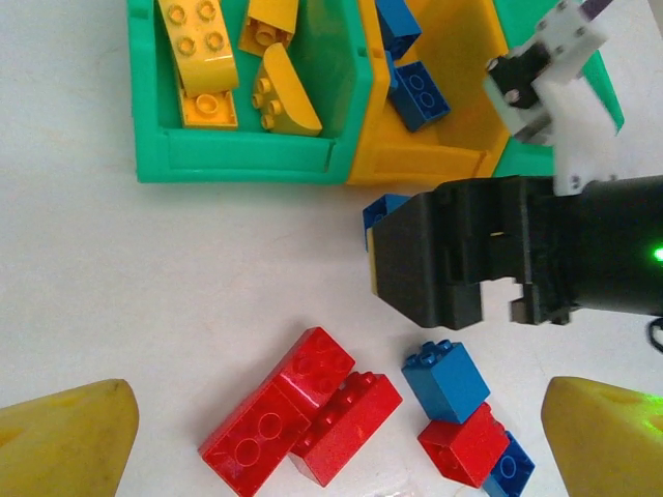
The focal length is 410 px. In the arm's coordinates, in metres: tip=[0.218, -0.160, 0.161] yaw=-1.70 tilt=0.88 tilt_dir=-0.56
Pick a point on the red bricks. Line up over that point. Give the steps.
Red bricks: pixel (300, 419)
Where the gripper would land: (216, 392)
Error right in the picture ~ 0.039 m
Error up in the picture ~ -0.014 m
Picture right, in the arm's axes = (cos(yaw), sin(yaw)) = (cos(-1.70), sin(-1.70)) = (-0.129, -0.992)
Picture up, in the arm's axes = (-sin(yaw), cos(yaw)) = (0.992, -0.129)
Move = error right * picture right + error up * picture up = 0.039 * (-0.129, -0.992) + (-0.014) * (0.992, -0.129) = (-0.019, -0.037) m
Target = tip + move = (0.218, -0.160) + (-0.019, -0.037) = (0.199, -0.197) m
Length of the move = sqrt((-0.019)**2 + (-0.037)**2) = 0.042 m
Already lined up (within 0.02 m)? 0.042 >= 0.02, so no
